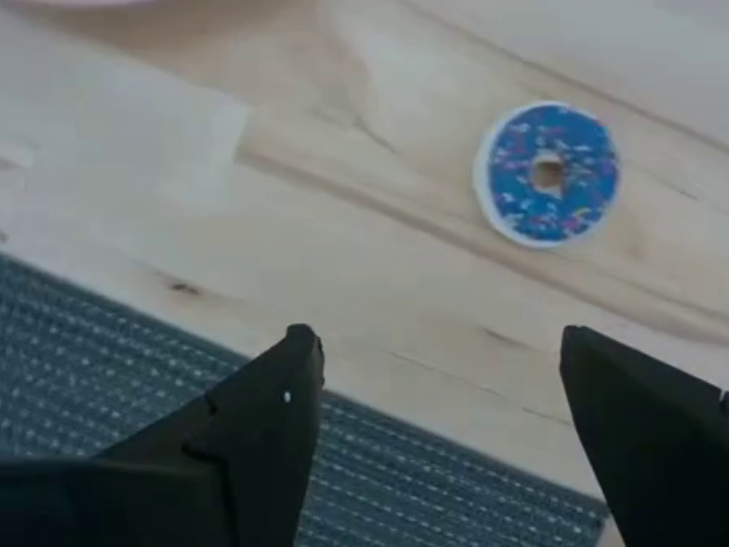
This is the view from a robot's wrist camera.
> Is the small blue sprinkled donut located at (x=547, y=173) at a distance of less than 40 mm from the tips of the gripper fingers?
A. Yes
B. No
B
